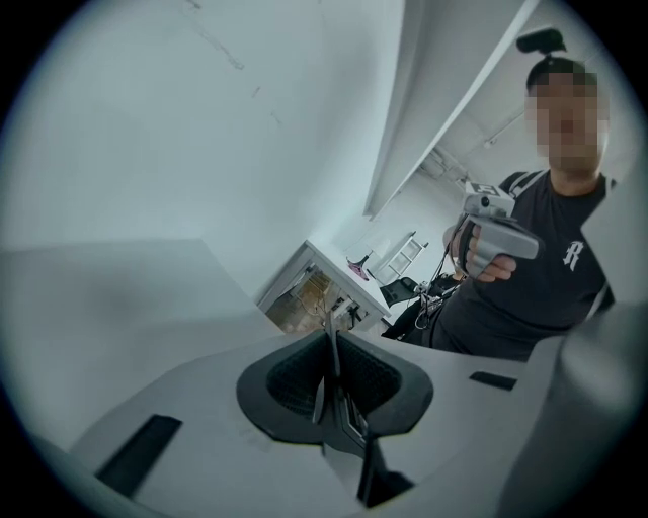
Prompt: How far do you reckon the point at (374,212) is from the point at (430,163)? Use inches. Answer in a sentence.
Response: In the real scene, the point at (374,212) and the point at (430,163) are separated by 59.6 inches, point to point.

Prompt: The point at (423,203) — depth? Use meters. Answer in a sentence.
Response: The distance between the lens and the point at (423,203) is 2.509 meters.

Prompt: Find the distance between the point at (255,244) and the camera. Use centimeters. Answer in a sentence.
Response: From the lens, the point at (255,244) is about 38.4 centimeters away.

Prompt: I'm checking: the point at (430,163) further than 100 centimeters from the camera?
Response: Yes

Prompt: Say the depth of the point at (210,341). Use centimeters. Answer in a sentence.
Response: From the viewpoint of this photo, the point at (210,341) is 11.7 centimeters away.

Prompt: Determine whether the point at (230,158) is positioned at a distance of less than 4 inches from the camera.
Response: No

